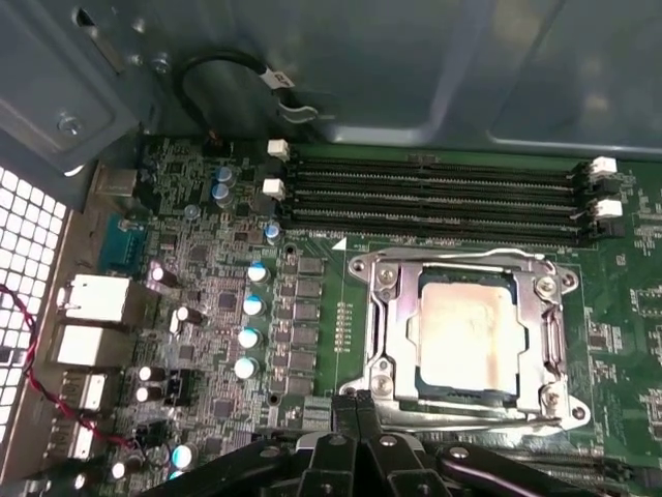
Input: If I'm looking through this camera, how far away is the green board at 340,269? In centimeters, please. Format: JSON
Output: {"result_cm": 18.8}
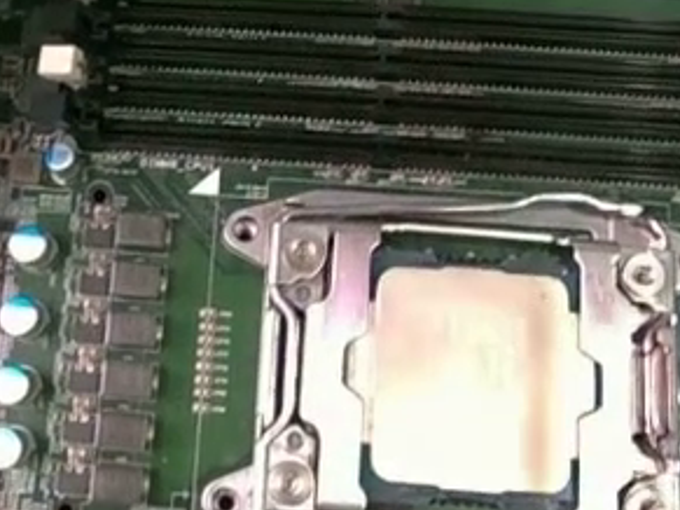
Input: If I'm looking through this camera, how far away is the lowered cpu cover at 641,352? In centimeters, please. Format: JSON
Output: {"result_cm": 19.5}
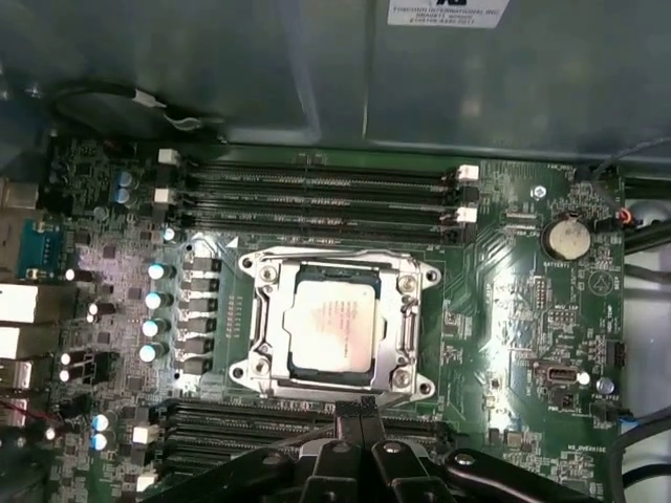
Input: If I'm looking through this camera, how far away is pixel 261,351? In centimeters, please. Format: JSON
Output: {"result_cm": 20.7}
